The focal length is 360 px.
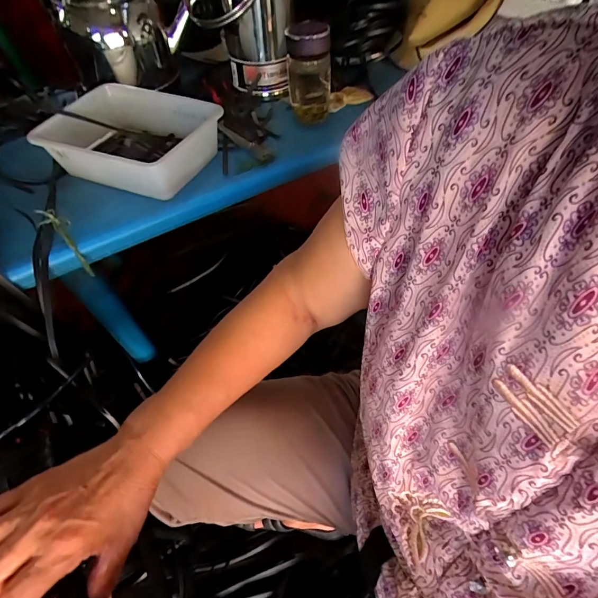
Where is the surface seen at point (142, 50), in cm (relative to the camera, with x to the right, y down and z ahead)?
(-34.5, -54.7, 78.6)

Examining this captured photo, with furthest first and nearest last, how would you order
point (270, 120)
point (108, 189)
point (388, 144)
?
point (270, 120) → point (108, 189) → point (388, 144)

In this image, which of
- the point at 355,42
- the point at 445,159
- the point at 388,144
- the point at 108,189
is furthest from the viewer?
the point at 355,42

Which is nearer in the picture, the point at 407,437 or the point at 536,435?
the point at 536,435

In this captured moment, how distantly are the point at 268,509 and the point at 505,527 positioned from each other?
0.296m

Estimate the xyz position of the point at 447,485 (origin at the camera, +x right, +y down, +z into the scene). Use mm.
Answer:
(98, 123, 236)

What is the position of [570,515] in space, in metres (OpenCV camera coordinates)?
(0.126, 0.100, 0.165)

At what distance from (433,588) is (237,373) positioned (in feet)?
0.759

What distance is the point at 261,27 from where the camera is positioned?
2.227ft

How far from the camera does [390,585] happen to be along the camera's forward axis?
0.324 meters

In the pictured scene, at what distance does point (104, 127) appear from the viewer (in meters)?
0.668

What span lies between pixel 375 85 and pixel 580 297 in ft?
2.812

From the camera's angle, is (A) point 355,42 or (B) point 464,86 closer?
(B) point 464,86

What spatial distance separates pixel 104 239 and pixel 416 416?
0.524m

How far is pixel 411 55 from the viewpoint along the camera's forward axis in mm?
804

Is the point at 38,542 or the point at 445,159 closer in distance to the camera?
the point at 445,159

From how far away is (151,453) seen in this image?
312 millimetres

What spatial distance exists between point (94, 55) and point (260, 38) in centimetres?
32.4

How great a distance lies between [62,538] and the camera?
0.832ft

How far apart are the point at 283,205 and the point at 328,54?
0.546 meters

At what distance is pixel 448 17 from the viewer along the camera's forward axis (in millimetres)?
825

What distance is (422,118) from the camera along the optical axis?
19.8 cm

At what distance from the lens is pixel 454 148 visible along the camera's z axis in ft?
0.611
